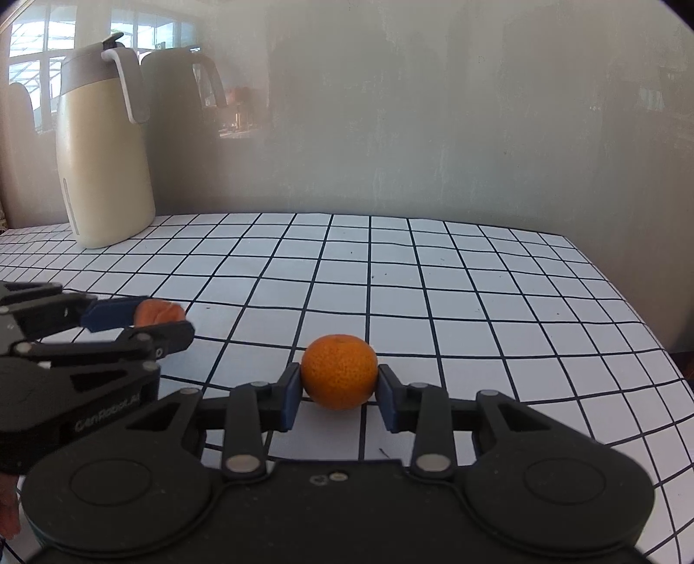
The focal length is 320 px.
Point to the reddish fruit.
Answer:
(157, 313)

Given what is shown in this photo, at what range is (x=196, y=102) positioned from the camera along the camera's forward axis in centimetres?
37.1

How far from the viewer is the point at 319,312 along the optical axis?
24.2 cm

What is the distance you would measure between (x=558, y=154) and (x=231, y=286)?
1.483 ft

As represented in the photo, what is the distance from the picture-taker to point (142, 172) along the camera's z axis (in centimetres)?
33.3

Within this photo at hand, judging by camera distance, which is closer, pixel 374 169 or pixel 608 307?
pixel 608 307

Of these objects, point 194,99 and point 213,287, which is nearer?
point 213,287

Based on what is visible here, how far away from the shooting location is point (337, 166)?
40.9 cm

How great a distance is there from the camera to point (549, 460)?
50 mm

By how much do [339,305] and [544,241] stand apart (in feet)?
0.978

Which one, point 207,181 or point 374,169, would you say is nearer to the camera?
point 374,169

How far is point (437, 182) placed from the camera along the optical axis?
40.3 cm

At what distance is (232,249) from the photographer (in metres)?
0.330

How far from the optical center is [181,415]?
7.2 centimetres

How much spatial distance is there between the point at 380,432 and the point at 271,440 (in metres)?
0.056

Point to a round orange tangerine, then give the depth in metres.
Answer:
[339,371], 0.120 metres

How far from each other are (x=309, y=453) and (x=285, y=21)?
1.517 feet

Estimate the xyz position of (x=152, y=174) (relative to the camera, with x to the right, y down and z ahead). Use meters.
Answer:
(-0.301, -0.194, 0.435)

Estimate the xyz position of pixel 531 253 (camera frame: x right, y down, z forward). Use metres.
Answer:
(0.224, -0.048, 0.327)
